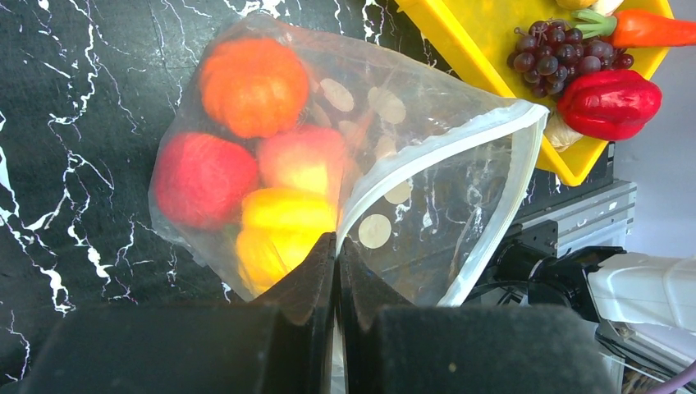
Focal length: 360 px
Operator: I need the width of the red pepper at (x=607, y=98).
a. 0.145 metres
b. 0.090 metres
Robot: b.
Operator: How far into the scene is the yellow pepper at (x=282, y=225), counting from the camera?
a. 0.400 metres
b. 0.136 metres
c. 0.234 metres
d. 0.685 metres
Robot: c.
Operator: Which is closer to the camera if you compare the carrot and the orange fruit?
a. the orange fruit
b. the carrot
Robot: a.
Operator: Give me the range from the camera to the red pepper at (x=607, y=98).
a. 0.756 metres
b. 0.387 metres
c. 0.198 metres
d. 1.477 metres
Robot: b.
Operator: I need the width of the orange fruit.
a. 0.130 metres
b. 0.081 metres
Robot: b.
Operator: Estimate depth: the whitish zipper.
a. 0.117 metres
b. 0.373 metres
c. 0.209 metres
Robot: a.
